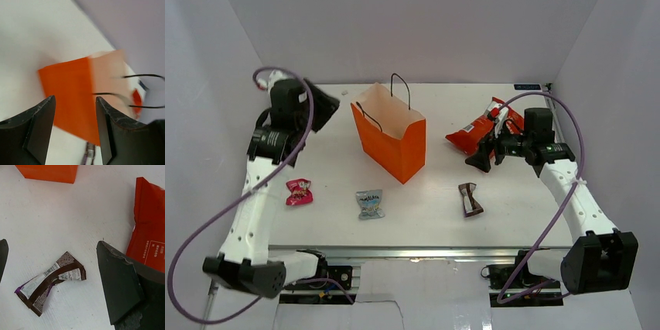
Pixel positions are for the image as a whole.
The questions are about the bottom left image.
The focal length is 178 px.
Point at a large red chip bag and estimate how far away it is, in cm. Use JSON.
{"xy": [163, 236], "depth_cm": 25.1}
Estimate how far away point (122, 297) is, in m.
0.091
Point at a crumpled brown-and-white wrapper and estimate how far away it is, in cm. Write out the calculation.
Pixel: (50, 281)
Endpoints: (25, 304), (78, 261)
Size in the image = sqrt((78 - 25)^2 + (304 - 261)^2) = 68 px
Physical size: about 12.2 cm
Distance = focal length * physical size / size in the image = 178 * 12.2 / 68 = 31.9 cm
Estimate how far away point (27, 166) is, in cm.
34.0
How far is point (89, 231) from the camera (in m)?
0.347
